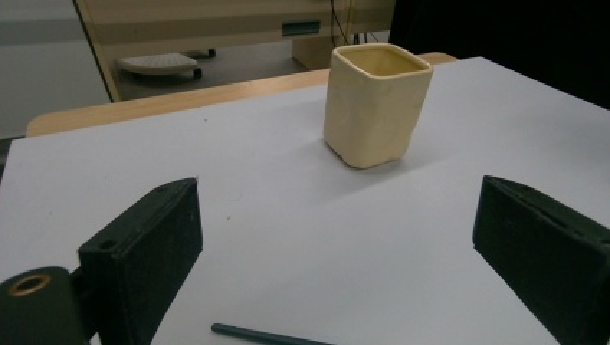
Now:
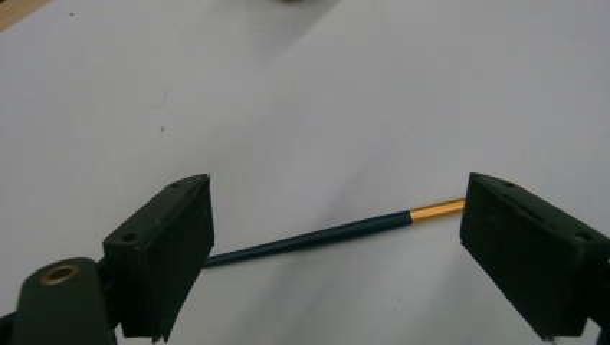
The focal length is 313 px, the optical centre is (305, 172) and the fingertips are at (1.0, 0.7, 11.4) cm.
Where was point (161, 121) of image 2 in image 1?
[231, 212]
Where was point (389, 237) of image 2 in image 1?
out of view
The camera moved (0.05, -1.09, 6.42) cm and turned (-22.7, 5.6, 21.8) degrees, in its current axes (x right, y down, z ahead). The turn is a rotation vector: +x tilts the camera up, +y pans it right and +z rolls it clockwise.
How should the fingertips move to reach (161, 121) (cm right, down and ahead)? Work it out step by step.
Same point in image 1: (231, 212)
Lens distortion: small
Without the rotation = (231, 212) rotated by (22.7, -5.6, -21.8) degrees = (194, 120)
Shift in x = 194 - 161 = 33 px
Pixels from centre = 194 - 305 = -111 px
Depth = (focal length * move right - pixels from centre * move ahead) / shift = (313 * 0.05 - (-111) * 6.42) / 33 = (15.65 - (-712.62)) / 33 = 728.27 / 33 = 22.1 cm
Right of the camera = (x - centre x) * depth / focal length = (161 - 305) * 22.1 / 313 = -10.2 cm
Down from the camera = (y - centre y) * depth / focal length = (121 - 172) * 22.1 / 313 = -3.6 cm
Offset = (right, down, depth) - fingertips = (-10.2, -3.6, 22.1) - (1.0, 0.7, 11.4) = (-11.2, -4.3, 10.7) cm
Between the fingers? no
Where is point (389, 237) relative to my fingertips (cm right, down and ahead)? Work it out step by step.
Same point in image 1: out of view, so can't triangulate
Depth: about 16.2 cm
Right of the camera = (x - centre x) * depth / focal length = (389 - 305) * 16.2 / 313 = 4.3 cm
Down from the camera = (y - centre y) * depth / focal length = (237 - 172) * 16.2 / 313 = 3.4 cm
Offset = (right, down, depth) - fingertips = (4.3, 3.4, 16.2) - (1.0, 0.7, 11.4) = (3.3, 2.7, 4.8) cm
Between the fingers? no
